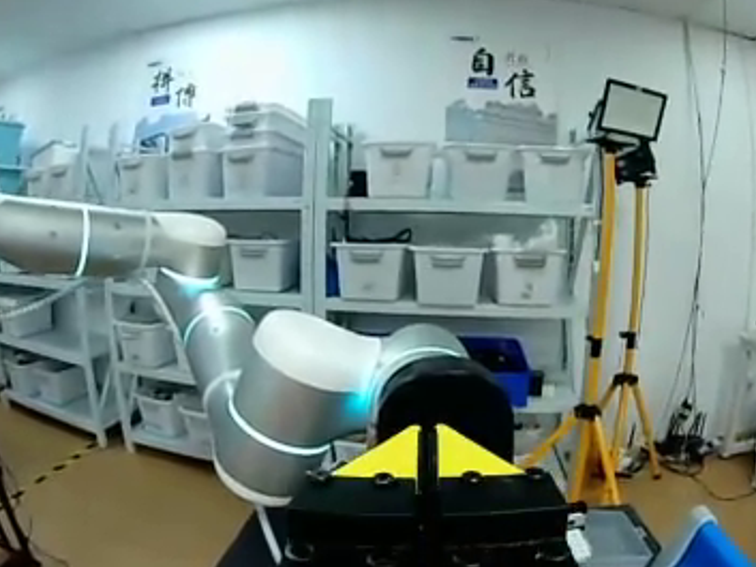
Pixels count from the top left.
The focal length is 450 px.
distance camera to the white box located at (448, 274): 1.7 m.
